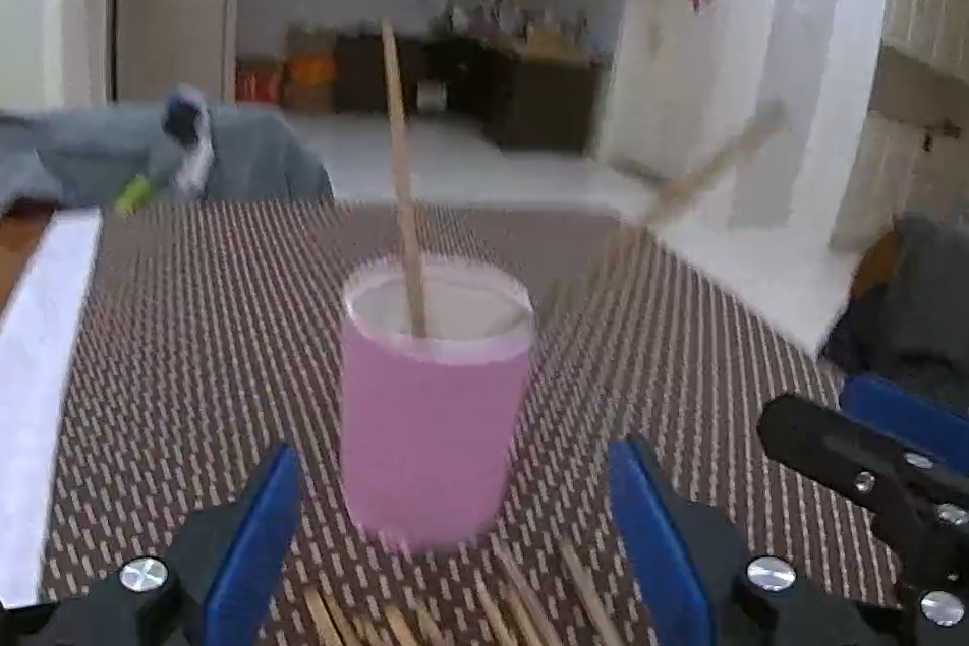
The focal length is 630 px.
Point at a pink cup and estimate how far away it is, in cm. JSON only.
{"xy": [426, 408], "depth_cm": 25.0}
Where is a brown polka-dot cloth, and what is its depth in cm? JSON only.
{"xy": [206, 352], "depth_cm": 40.1}
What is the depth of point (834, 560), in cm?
28.4
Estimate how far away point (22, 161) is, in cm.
62.4
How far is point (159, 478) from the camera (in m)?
0.292
